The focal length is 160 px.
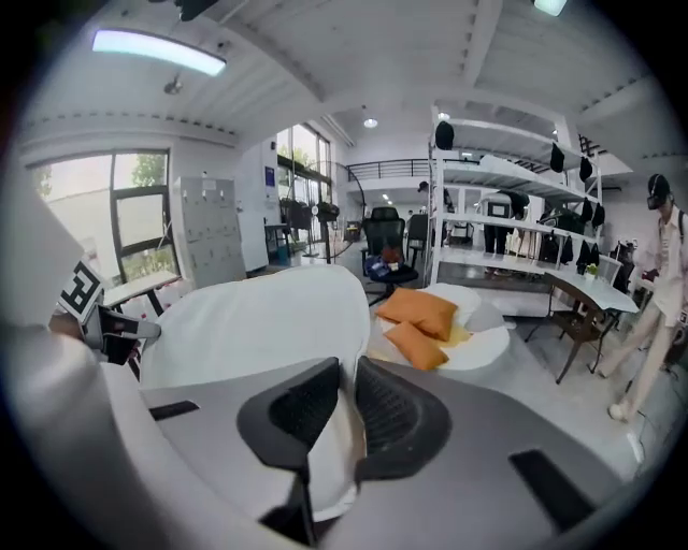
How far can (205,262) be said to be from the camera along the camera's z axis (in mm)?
2016

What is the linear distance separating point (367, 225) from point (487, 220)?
130.7 cm

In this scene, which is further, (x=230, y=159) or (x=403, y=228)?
(x=230, y=159)

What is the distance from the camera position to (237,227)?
2457 millimetres

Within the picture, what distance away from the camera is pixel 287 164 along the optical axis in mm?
4129

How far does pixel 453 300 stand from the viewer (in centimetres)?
123.1

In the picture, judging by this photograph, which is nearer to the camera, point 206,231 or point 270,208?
point 206,231

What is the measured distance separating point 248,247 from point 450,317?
126.32 inches

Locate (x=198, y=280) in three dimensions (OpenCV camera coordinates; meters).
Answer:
(-2.249, 0.103, 1.919)

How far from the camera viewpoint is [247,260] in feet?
9.012

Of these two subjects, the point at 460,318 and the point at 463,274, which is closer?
the point at 460,318

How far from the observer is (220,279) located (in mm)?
2279

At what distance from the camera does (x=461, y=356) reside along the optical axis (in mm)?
780

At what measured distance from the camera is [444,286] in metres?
1.362

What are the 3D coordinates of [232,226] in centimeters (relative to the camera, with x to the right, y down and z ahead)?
(-198.5, -81.9, 238.0)

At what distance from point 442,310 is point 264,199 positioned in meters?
4.101

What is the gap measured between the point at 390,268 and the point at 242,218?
2.654 metres
